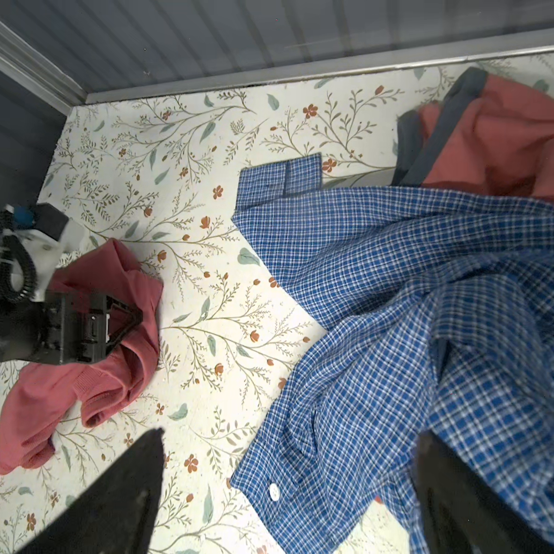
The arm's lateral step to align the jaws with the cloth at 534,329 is 11.0 centimetres to the right.
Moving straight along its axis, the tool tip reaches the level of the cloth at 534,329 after 5.0 centimetres.
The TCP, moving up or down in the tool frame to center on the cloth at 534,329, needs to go 0.3 centimetres up.
